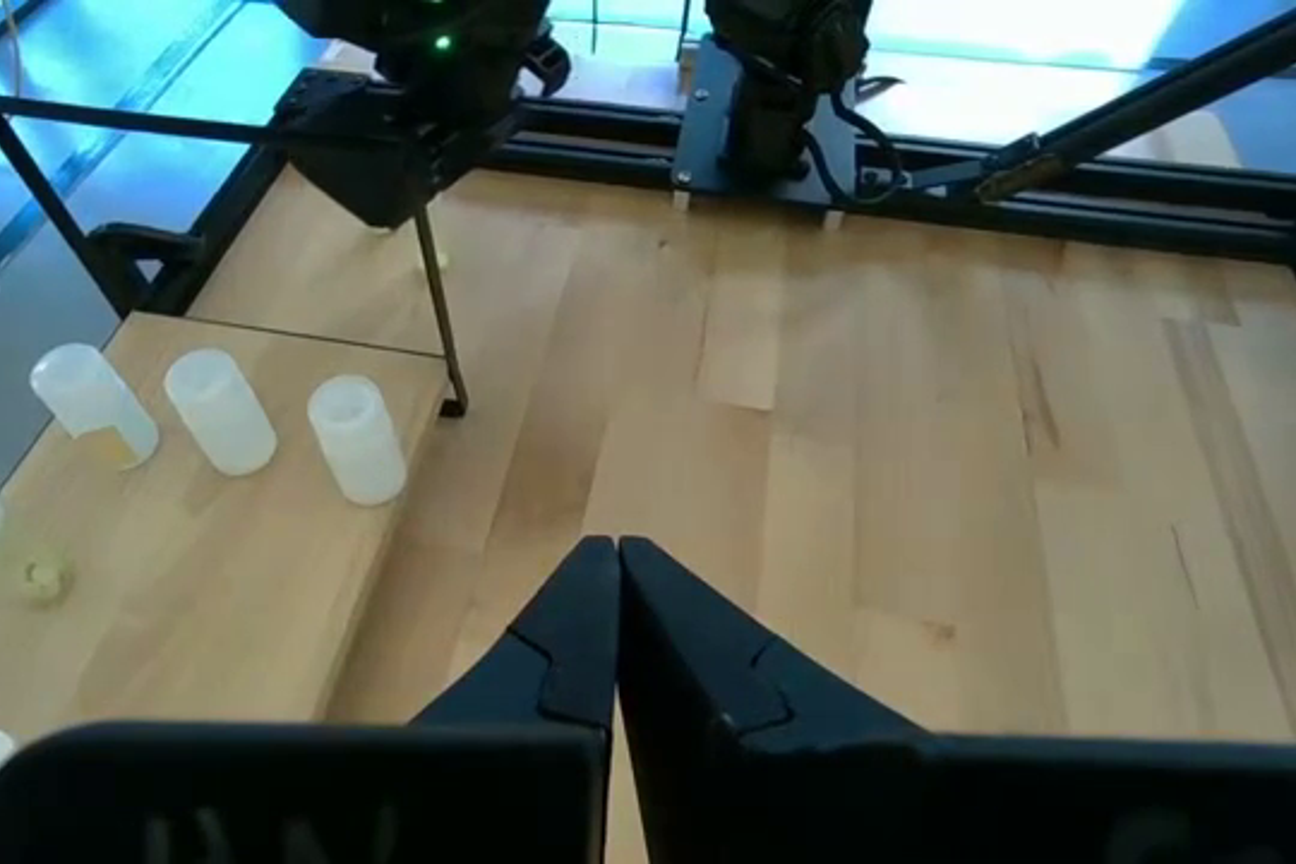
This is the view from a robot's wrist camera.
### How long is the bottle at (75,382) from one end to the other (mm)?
Estimated 65 mm.

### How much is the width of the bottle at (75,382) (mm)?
33 mm or so.

